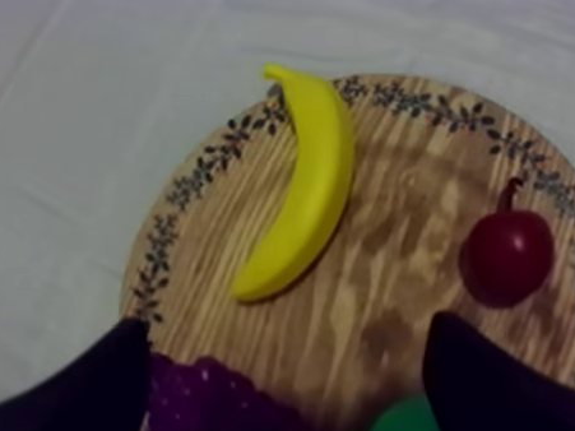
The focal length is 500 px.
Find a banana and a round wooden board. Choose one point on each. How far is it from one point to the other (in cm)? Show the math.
Banana: at (295, 240), depth ~ 28.7 cm
Round wooden board: at (324, 343), depth ~ 29.7 cm
Gap in the image plane ~ 6.6 cm
Depth gap = 29.7 - 28.7 = 1.0 cm
Straight-line distance = sqrt(gap in the image plane**2 + depth gap**2) = sqrt(6.6**2 + 1.0**2) = 6.7 cm
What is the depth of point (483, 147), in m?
0.286
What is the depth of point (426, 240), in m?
0.293
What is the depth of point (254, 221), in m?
0.333
